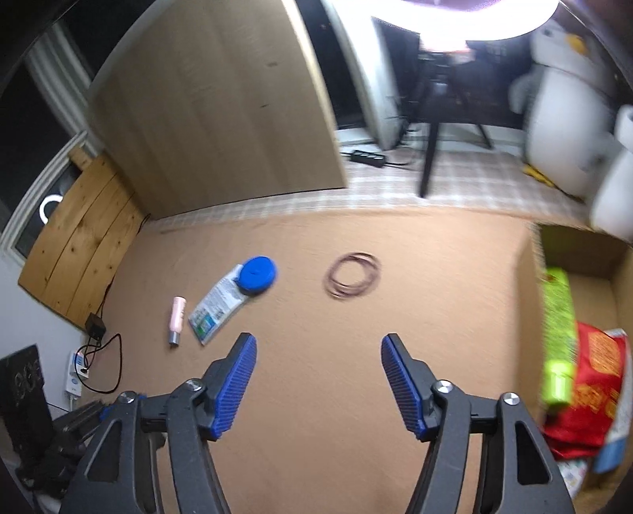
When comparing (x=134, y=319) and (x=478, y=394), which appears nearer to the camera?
(x=478, y=394)

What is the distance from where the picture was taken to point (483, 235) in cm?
22.7

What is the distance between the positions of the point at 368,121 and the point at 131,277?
59.6 cm

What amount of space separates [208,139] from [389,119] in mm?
299

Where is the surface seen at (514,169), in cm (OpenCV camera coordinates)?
(30.6, -16.2, 25.8)

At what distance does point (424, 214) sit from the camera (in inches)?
10.63

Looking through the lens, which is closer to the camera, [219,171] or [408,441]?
[408,441]

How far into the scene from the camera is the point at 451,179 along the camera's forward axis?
0.29 metres

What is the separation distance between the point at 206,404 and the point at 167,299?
0.36 meters

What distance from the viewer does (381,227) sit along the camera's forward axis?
0.923 feet

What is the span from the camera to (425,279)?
0.23 m

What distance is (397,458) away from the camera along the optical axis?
152mm

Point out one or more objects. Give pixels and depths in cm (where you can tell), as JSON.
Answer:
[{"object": "tan worktop", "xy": [435, 277], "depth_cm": 22.6}, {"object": "red pouch", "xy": [594, 388]}, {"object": "green tube", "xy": [558, 336]}, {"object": "pale wooden panel", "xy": [222, 103], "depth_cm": 28.0}, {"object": "checked cloth", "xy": [396, 190], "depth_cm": 30.9}, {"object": "flat printed sachet", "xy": [216, 310], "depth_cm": 29.2}]

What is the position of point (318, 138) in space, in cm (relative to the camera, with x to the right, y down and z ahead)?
(0.2, -18.5, 29.5)

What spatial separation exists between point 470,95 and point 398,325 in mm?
395

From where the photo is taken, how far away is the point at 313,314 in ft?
0.83

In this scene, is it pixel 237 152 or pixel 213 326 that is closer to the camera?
pixel 213 326

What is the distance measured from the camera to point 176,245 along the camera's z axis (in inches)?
17.03
